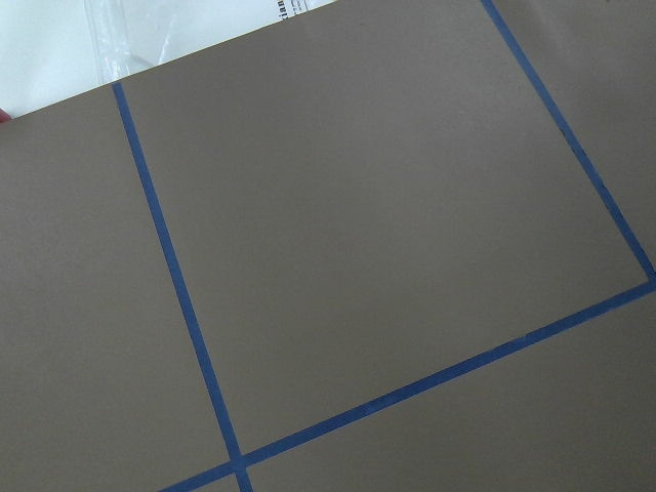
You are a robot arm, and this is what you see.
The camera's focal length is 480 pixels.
Depth to the point at column 31, row 341, please. Give it in metres. Leave out the unit. Answer: 0.429
distance from camera to the point at column 125, row 435 in metres? Leave out the unit. Answer: 0.405
Distance of the point at column 294, row 210 from camera < 0.2m? Reply YES or NO. Answer: NO
At what distance from the camera does the point at column 238, row 140 appear in metres? Leave out the unit. Answer: 0.476
